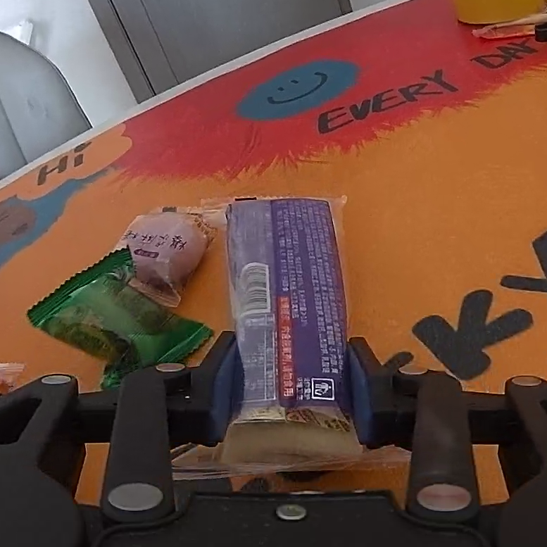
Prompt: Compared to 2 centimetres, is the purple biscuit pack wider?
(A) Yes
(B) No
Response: A

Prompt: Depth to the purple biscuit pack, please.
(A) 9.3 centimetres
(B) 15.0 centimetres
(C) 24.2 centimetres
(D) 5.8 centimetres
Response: B

